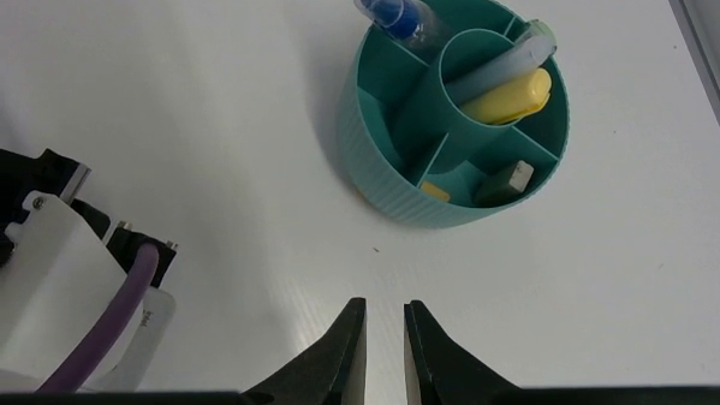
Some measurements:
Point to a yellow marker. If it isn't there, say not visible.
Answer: (510, 95)
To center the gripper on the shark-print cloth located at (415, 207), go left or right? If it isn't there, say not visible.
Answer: not visible
